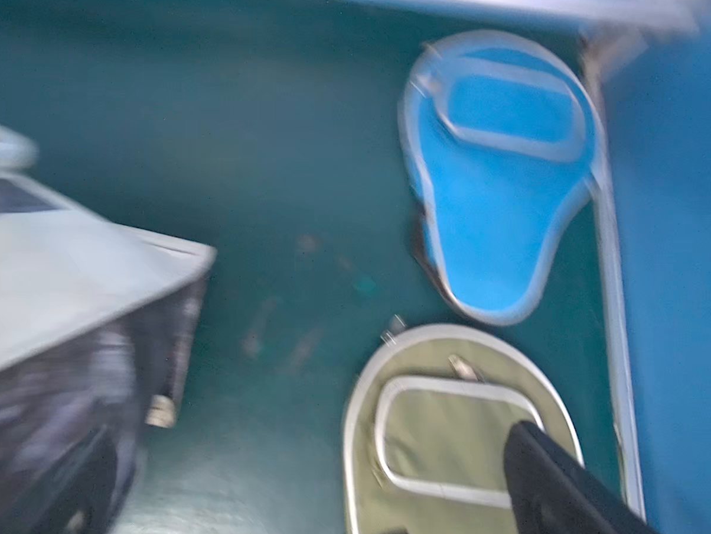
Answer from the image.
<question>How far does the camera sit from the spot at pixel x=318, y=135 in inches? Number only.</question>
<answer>16.2</answer>
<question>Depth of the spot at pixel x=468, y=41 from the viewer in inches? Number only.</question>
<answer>18.0</answer>
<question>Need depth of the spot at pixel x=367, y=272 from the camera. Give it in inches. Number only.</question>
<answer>15.7</answer>
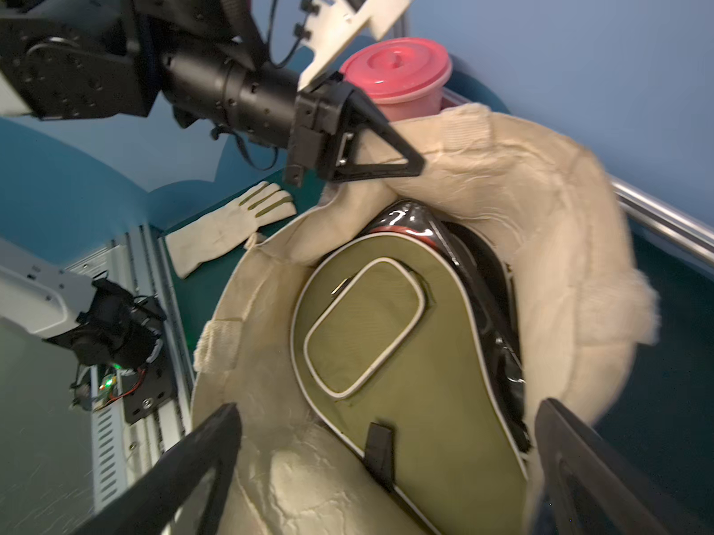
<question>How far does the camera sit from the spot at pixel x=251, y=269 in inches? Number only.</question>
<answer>11.2</answer>
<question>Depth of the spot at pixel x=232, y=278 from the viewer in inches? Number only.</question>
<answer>10.8</answer>
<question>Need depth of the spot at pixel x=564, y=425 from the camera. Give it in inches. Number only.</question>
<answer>2.8</answer>
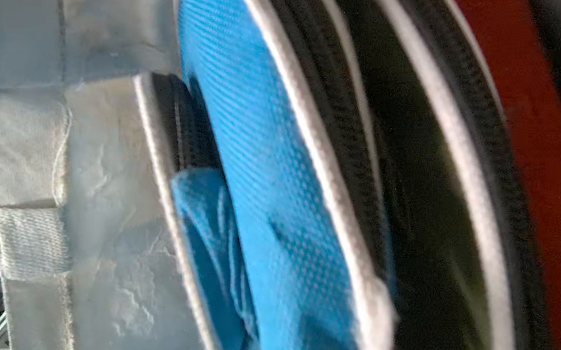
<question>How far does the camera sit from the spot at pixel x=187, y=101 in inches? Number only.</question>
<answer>4.4</answer>
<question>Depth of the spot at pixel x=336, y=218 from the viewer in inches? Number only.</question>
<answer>2.7</answer>
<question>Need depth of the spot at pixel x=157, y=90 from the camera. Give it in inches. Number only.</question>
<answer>4.3</answer>
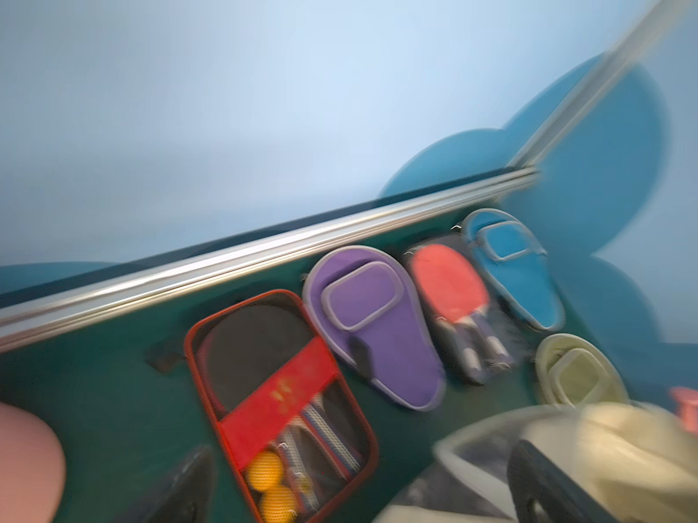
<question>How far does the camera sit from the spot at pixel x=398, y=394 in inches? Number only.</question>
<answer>16.8</answer>
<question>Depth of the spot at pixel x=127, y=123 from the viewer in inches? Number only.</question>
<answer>10.0</answer>
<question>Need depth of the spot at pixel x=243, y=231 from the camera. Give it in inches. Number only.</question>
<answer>17.7</answer>
